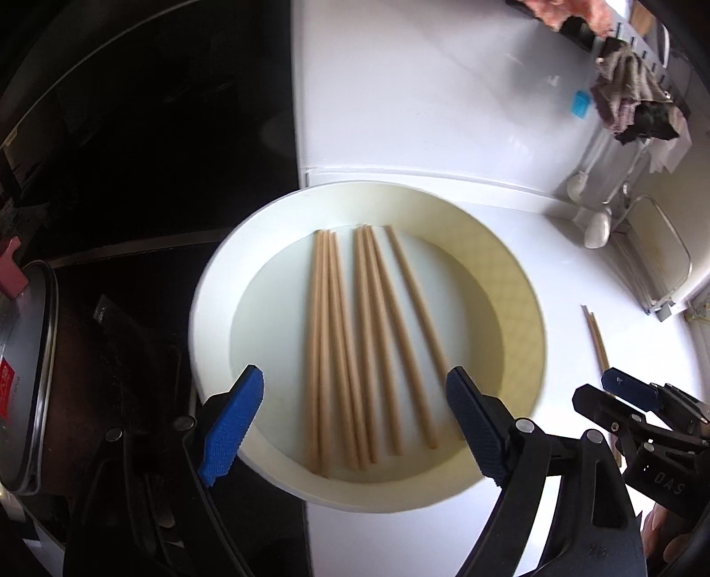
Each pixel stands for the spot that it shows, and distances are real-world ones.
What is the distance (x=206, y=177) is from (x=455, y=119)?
31.4 cm

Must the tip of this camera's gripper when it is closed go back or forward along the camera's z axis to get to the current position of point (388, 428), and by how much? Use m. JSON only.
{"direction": "forward", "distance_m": 0.060}

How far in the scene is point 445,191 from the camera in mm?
377

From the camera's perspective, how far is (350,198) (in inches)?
10.73

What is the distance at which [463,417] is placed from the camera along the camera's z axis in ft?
0.293

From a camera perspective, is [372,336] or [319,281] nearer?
[372,336]

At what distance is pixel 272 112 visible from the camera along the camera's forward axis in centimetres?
19.9

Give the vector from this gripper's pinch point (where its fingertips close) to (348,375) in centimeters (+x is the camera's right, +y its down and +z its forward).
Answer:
(-0.5, 2.9, 7.9)

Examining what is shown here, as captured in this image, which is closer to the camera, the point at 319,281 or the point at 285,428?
the point at 285,428

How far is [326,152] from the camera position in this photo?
32.6 cm

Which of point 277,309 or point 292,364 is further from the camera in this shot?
point 277,309

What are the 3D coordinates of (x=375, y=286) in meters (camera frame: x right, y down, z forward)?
(0.018, -0.008, 0.256)

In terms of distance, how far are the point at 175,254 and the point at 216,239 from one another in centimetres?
6.4

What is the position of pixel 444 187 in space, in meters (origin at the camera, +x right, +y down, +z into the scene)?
(0.133, -0.161, 0.372)

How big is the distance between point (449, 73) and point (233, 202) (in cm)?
30.1

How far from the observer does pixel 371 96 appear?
10.28 inches

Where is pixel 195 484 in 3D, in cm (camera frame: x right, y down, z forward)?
(-4.1, 4.8, 4.8)

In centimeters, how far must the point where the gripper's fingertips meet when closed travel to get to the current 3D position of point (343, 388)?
8.0

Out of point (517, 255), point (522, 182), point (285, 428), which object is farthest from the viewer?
point (522, 182)

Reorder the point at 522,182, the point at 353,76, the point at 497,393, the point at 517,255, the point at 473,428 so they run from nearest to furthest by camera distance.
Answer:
the point at 473,428, the point at 497,393, the point at 353,76, the point at 517,255, the point at 522,182

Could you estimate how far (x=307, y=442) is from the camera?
0.180 metres

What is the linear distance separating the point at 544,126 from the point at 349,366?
0.426m

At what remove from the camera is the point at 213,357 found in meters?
0.183

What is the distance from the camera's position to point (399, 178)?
0.358 meters

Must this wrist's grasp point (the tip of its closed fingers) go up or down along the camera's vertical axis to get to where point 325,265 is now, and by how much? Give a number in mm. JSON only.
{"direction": "up", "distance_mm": 64}

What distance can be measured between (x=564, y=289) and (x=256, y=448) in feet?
1.392

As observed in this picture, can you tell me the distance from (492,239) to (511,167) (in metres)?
0.213
